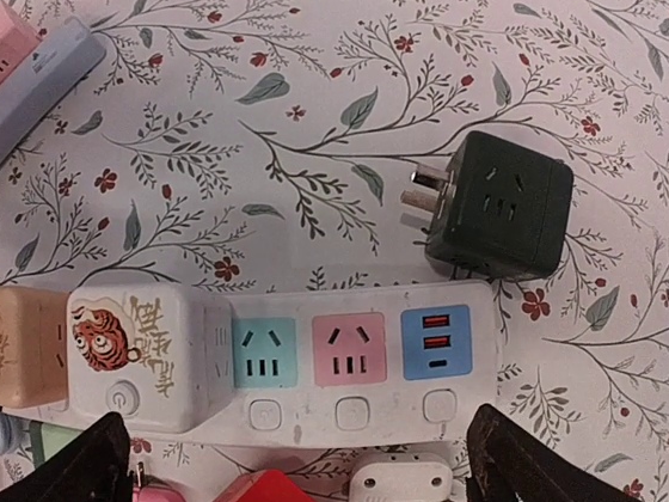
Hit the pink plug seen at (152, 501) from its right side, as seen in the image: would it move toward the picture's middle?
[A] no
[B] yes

A

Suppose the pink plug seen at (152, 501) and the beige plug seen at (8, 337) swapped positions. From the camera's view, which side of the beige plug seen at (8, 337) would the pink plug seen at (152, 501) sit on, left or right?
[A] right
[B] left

B

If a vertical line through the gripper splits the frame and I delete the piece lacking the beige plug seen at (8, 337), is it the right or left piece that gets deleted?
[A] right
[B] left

A

